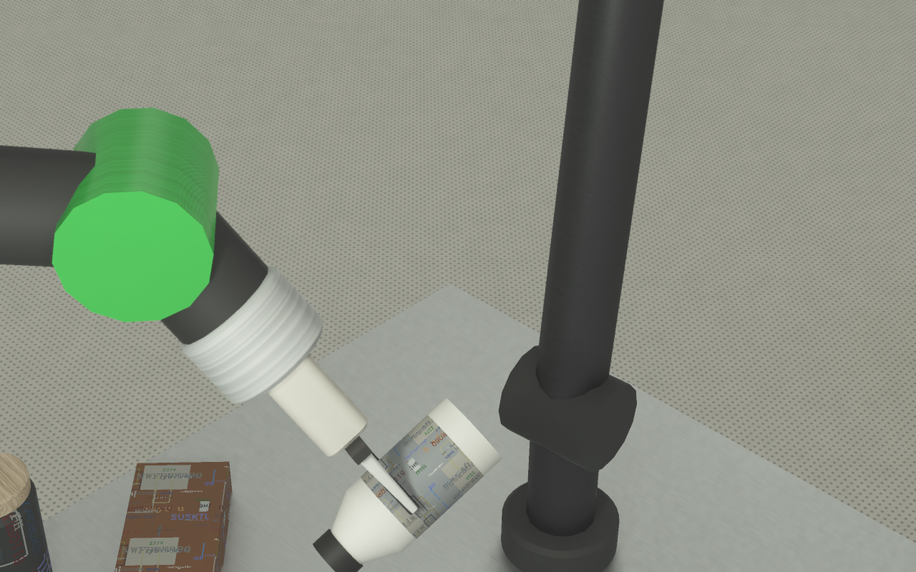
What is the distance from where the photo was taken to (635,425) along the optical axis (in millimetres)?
1343

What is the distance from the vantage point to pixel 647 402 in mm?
1369

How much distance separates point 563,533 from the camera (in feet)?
3.858

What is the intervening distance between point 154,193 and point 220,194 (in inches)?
103.06

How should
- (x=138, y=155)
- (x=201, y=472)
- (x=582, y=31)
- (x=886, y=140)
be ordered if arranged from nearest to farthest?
(x=138, y=155)
(x=582, y=31)
(x=201, y=472)
(x=886, y=140)

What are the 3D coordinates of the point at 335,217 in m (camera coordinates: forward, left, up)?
(3.277, 0.268, 0.152)

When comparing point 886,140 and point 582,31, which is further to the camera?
point 886,140

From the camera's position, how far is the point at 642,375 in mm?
2829

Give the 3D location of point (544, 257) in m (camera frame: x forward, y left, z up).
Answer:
(3.156, -0.184, 0.061)

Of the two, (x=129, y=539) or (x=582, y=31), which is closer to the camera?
(x=582, y=31)

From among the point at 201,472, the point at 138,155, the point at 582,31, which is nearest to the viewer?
the point at 138,155

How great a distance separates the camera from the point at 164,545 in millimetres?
1162

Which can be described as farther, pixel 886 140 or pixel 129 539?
pixel 886 140

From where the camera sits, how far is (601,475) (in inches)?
50.71

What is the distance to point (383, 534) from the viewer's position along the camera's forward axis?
86.1 centimetres

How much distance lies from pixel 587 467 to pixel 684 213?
2251mm

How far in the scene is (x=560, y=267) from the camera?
3.457ft

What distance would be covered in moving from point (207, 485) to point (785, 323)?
6.405 ft

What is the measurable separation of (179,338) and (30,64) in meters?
3.235

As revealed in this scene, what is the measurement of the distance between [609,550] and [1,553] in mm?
462

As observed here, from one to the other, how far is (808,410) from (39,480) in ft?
4.537

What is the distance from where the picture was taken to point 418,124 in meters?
3.626

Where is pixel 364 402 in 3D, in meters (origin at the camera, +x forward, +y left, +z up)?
(1.365, 0.085, -0.107)
